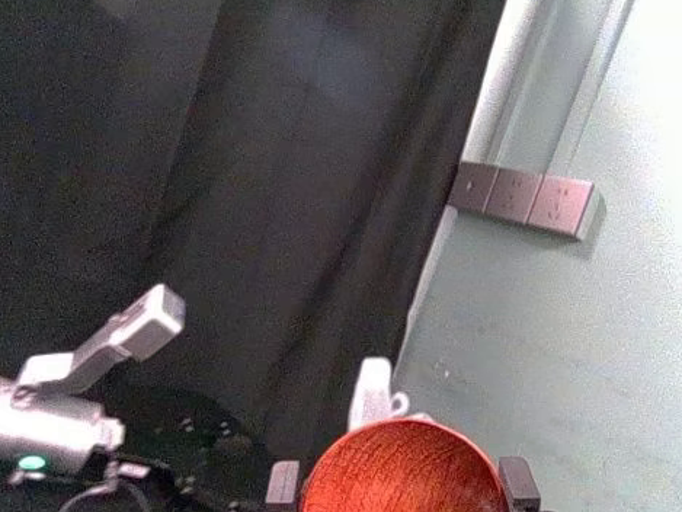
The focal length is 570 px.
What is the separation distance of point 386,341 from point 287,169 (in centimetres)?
36.8

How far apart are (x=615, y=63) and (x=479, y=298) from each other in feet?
1.476

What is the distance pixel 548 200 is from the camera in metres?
0.911

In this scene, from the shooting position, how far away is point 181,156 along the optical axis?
84.9 centimetres

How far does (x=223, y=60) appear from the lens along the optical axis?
2.772ft

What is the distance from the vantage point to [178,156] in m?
0.848

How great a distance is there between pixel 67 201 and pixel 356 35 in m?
0.512

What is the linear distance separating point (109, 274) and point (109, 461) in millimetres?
433

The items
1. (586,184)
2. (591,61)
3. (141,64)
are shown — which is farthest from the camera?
(591,61)

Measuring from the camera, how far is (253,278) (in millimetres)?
954

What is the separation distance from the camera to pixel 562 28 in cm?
101.1

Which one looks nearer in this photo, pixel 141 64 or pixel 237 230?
pixel 141 64

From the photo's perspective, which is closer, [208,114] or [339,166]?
[208,114]

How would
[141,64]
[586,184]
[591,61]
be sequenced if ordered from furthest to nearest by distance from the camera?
[591,61]
[586,184]
[141,64]

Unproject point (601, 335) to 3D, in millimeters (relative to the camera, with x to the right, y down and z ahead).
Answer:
(393, 120, 848)

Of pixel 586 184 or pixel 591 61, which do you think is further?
pixel 591 61

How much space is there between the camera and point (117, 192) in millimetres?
813

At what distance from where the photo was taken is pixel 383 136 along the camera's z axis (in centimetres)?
99.7

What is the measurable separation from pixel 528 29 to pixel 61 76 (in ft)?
2.612

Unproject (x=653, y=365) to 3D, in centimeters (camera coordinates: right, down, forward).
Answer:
(44.2, 15.5, 78.7)

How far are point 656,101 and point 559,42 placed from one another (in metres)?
0.222

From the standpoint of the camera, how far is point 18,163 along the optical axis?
2.451 feet

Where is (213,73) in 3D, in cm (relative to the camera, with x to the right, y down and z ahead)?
(-18.5, -26.5, 84.3)
